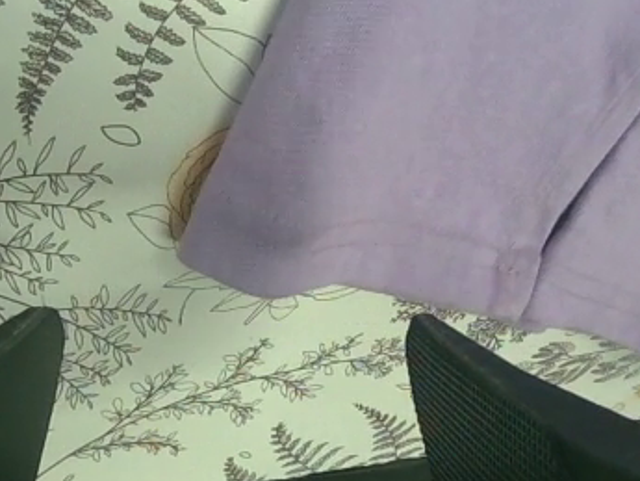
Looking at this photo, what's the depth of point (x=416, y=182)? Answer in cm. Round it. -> 20
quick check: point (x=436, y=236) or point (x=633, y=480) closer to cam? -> point (x=633, y=480)
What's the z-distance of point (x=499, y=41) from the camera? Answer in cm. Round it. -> 19
